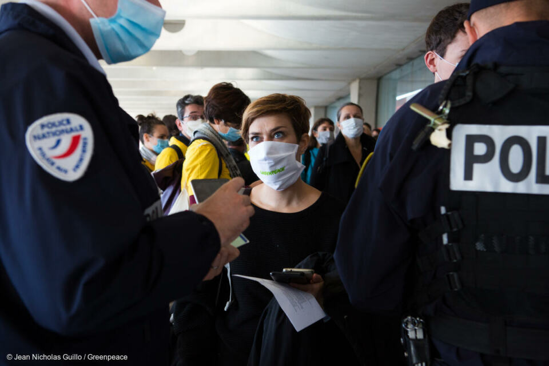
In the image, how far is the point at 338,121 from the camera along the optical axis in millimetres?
6109

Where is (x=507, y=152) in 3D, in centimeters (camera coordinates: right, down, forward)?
(71, -9, 130)

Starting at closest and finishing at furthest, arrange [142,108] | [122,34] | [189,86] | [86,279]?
[86,279]
[122,34]
[189,86]
[142,108]

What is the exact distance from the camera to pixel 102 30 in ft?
4.20

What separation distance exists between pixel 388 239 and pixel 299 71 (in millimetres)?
15623

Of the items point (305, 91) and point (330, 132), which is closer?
point (330, 132)

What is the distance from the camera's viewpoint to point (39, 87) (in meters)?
0.91

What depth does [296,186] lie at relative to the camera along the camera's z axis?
2447mm

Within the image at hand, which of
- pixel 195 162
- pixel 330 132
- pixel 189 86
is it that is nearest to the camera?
pixel 195 162

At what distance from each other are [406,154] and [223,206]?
2.08ft

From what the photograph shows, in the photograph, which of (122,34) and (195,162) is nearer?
(122,34)

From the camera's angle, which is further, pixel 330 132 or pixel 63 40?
pixel 330 132

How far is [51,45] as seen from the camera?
1018 mm

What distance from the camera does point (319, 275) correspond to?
1.95m

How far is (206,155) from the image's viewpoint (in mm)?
3410

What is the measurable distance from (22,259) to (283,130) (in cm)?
178

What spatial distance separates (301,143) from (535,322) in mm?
1645

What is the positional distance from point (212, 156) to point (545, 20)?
2.49 m

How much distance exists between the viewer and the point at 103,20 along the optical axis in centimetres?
127

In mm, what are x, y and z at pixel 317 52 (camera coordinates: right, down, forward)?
(1324, -3991, 13164)

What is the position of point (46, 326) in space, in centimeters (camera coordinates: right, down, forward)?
(-50, 32, 95)

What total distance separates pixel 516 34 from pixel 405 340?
107 centimetres

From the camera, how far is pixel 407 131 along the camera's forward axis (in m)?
1.44
